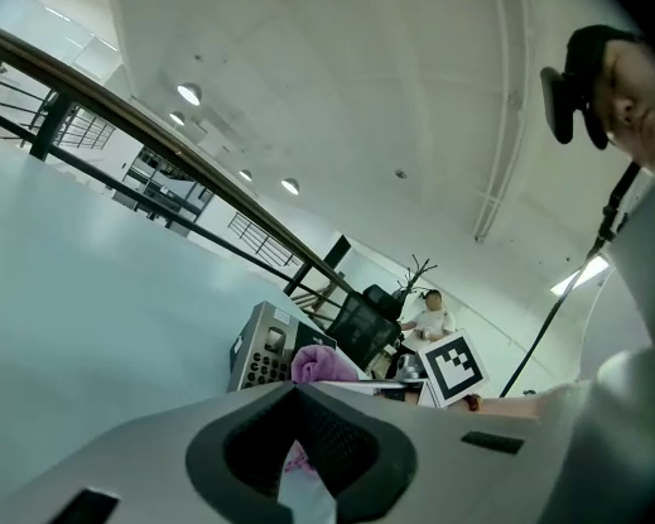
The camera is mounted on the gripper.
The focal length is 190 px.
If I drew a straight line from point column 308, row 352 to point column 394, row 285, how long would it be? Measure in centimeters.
approximately 523.2 centimeters
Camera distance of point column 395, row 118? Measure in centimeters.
approximately 256.9 centimeters
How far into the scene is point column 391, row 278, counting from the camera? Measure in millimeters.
approximately 5202 millimeters
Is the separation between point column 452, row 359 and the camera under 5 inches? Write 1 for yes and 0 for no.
0
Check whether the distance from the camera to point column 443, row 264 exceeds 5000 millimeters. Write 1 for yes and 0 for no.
0
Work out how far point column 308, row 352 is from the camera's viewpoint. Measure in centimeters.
approximately 22.6 centimeters
